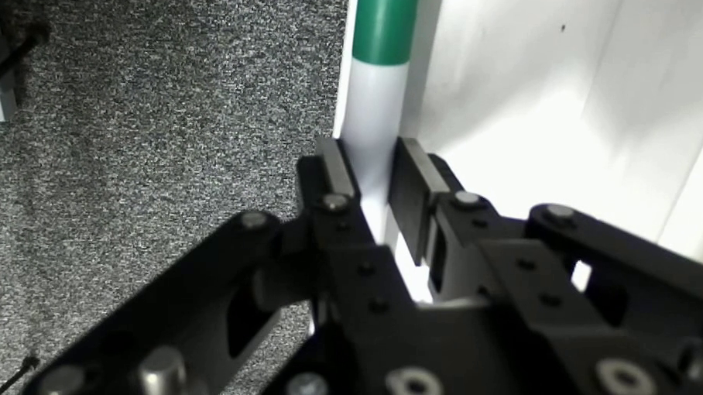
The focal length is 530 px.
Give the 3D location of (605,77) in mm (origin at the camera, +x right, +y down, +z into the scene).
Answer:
(75, -36, 167)

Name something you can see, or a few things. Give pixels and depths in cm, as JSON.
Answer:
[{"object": "green-capped marker", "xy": [384, 39], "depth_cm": 15.4}, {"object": "white tray", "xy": [514, 57], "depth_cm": 16.7}]

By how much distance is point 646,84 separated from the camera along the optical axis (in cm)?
15.9

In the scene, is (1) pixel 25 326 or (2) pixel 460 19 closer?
(2) pixel 460 19

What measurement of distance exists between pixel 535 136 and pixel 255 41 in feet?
2.212

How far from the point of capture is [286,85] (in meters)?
0.824

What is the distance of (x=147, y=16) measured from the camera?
743 millimetres

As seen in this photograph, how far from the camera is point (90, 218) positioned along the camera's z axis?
0.886 m

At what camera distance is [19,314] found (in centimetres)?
96.0

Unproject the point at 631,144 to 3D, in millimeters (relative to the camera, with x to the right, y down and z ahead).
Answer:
(82, -16, 165)

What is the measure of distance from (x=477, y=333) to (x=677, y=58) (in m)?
0.106

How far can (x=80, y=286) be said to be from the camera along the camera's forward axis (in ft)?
3.110

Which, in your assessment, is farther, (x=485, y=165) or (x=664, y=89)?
(x=485, y=165)

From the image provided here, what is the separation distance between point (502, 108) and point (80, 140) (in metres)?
0.809

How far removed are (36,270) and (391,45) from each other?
98.1 cm

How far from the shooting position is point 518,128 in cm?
17.8

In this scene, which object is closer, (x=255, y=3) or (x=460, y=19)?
(x=460, y=19)

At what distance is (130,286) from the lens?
963 mm
